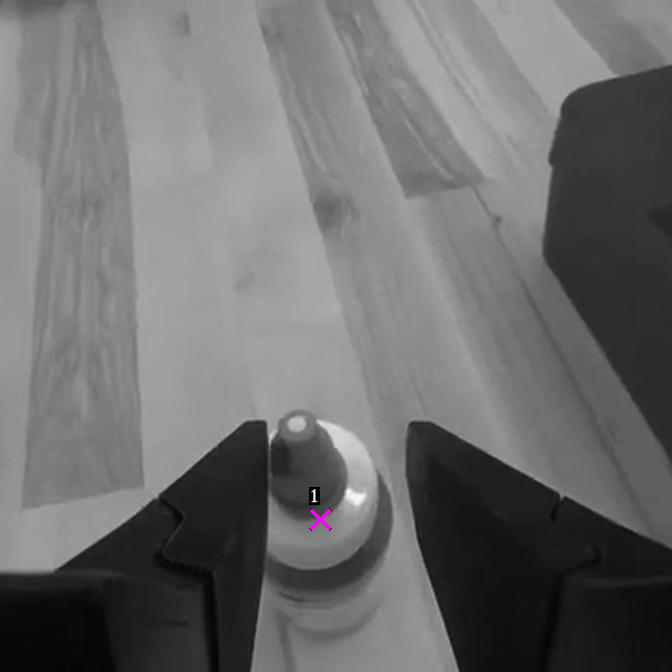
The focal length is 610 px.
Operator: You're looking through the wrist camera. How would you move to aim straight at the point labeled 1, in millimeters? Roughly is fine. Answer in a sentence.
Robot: That's 3 mm left and 16 mm down.
